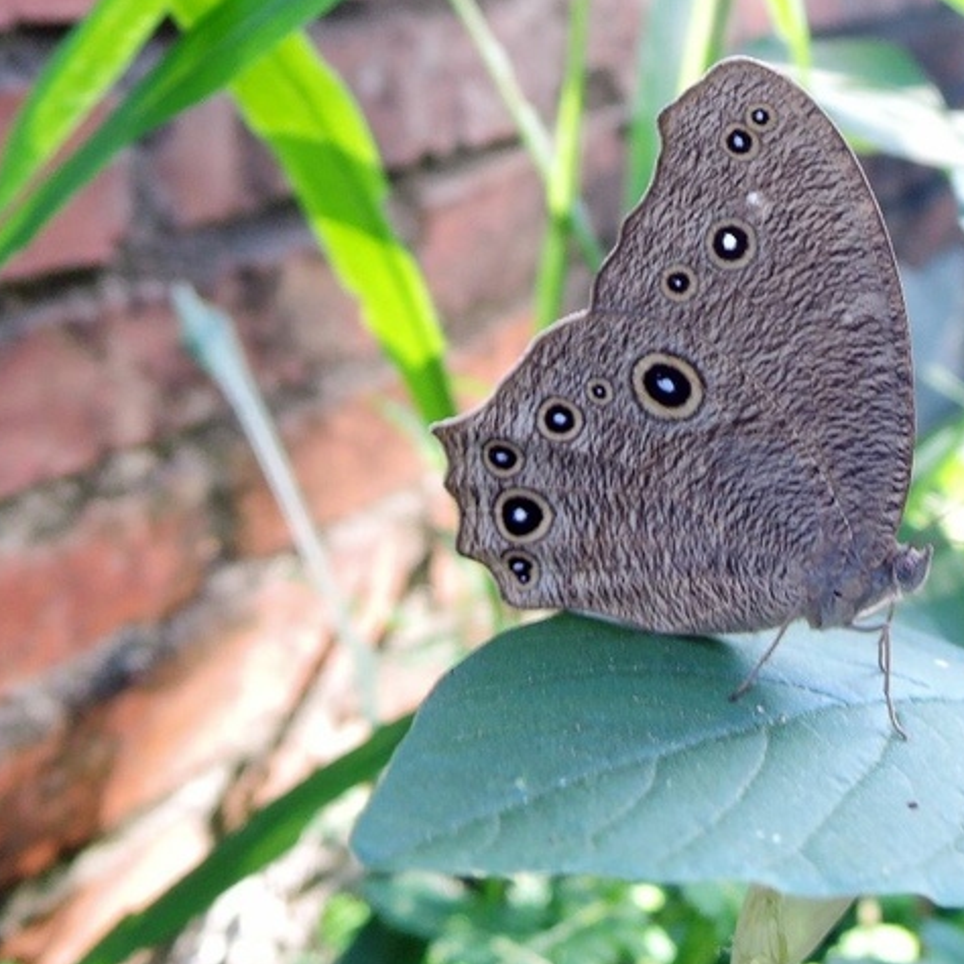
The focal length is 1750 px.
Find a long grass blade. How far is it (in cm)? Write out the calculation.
Position in the image: (277, 468)
Edges: (182, 285), (381, 718)
Span in the image = sqrt((381 - 182)**2 + (718 - 285)**2) = 477 px
Actual span ~ 4.9 cm
Depth = focal length * actual span / span in the image = 1750 * 4.9 / 477 = 18.0 cm
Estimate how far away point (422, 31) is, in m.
0.231
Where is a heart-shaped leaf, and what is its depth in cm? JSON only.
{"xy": [798, 779], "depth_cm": 10.2}
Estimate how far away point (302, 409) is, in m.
0.228
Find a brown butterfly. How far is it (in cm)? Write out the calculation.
Position in the image: (710, 395)
Edges: (629, 621), (816, 108)
Span in the image = sqrt((816 - 629)**2 + (621 - 108)**2) = 546 px
Actual span ~ 4.2 cm
Depth = focal length * actual span / span in the image = 1750 * 4.2 / 546 = 13.5 cm
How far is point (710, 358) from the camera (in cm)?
13.2
